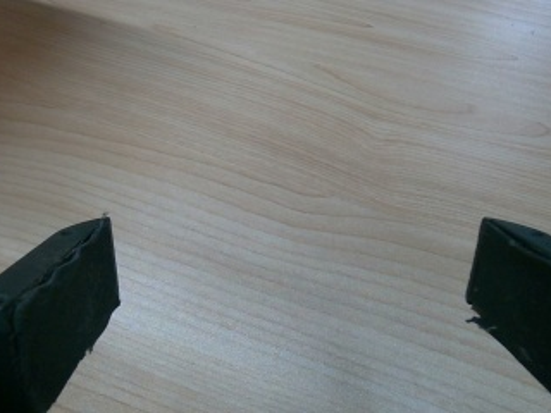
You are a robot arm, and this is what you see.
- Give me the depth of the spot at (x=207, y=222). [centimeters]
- 17.1 cm or so.
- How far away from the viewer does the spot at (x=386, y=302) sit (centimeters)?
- 15.8 cm, roughly.
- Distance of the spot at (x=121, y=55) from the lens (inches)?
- Maybe 9.0 in.
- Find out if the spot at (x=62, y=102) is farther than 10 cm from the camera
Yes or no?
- Yes
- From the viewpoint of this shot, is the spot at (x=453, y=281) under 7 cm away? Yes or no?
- No
